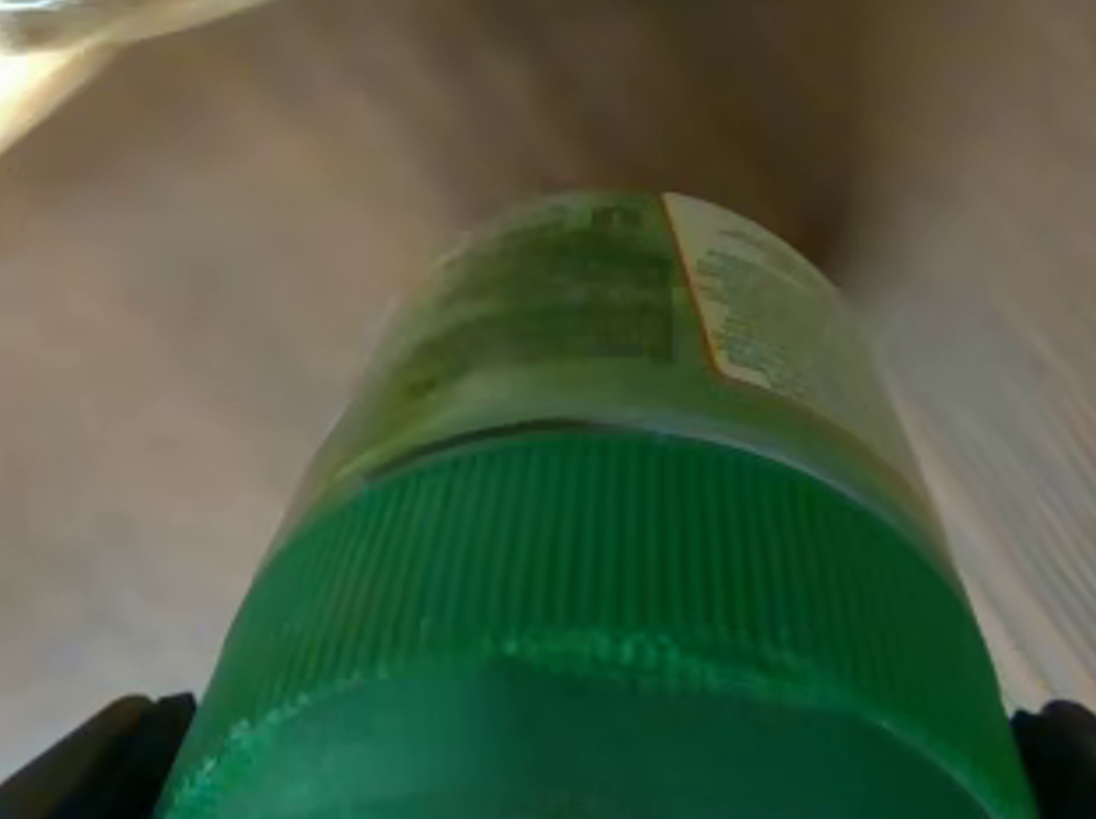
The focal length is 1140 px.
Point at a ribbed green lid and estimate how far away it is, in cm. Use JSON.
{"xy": [600, 754], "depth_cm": 6.8}
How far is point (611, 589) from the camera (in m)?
0.07
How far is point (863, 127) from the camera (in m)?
0.17
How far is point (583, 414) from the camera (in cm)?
8.5
